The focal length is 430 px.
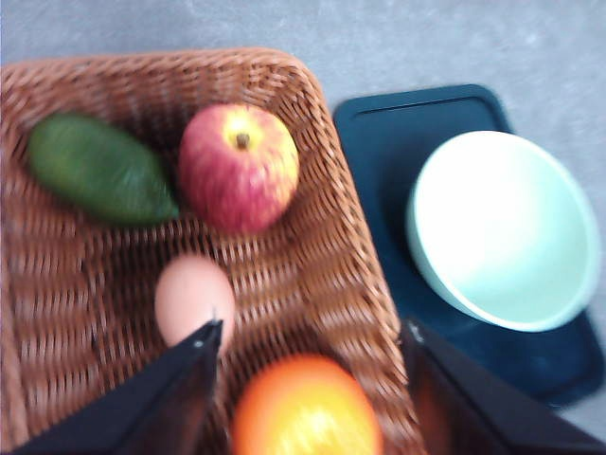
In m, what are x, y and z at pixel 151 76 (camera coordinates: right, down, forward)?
(-0.098, -0.090, 0.259)

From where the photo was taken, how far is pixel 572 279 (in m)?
0.304

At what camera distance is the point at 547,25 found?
0.454m

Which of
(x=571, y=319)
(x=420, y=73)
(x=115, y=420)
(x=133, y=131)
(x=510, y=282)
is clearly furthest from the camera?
(x=420, y=73)

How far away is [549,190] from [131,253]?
0.303 meters

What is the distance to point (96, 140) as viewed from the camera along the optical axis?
0.230 meters

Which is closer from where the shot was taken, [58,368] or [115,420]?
[115,420]

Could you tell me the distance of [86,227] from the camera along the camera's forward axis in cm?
26.8

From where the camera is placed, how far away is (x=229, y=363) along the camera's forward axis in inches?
10.60

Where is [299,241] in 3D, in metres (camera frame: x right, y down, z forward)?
(-0.011, 0.010, 0.293)

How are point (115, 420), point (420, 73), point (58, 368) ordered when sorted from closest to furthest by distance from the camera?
point (115, 420) → point (58, 368) → point (420, 73)

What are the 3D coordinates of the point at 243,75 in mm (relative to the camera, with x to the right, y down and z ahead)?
(-46, -98, 278)

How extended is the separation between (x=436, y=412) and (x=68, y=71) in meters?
0.251

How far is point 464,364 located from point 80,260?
240mm

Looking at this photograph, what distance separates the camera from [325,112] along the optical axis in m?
0.278

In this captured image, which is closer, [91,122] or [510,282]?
[91,122]

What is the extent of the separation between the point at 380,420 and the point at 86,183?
0.685 feet

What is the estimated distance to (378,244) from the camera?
0.327m

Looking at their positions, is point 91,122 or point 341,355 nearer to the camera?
point 91,122

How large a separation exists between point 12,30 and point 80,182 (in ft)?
0.539

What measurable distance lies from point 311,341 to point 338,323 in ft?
0.088

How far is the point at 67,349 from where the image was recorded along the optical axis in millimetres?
230

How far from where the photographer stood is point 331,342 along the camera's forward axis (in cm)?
27.6
